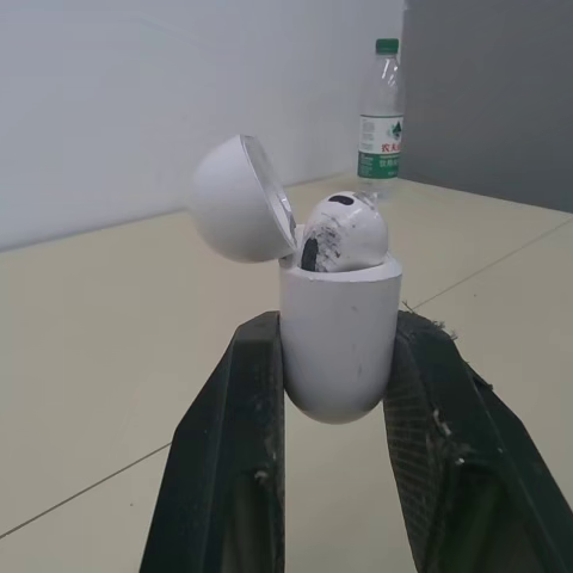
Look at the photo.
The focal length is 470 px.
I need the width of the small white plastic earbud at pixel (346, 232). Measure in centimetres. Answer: The small white plastic earbud at pixel (346, 232): about 1.4 cm.
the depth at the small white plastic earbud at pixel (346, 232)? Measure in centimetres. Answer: Maybe 7.4 cm.
